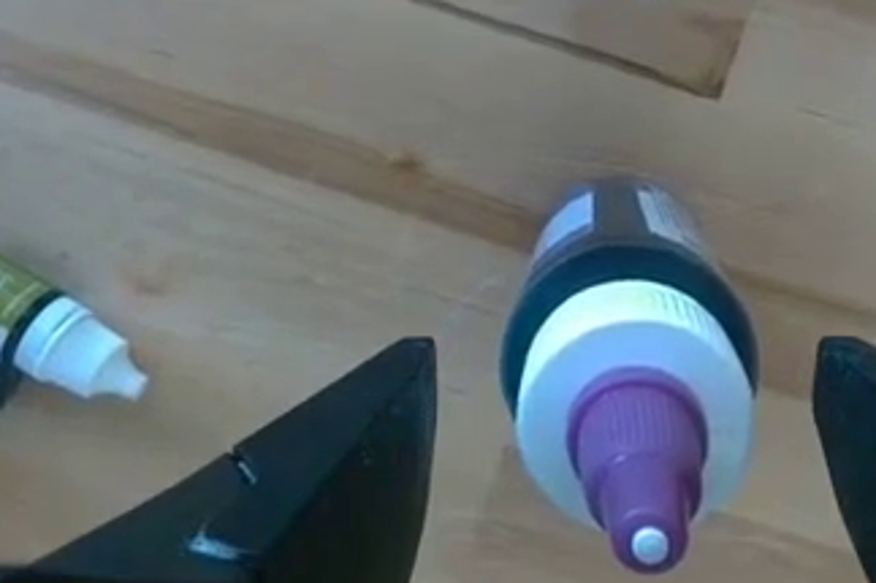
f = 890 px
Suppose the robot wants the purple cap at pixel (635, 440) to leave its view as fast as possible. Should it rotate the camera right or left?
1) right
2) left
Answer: 2
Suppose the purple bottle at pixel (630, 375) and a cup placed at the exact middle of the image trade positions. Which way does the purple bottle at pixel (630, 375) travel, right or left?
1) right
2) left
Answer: 2
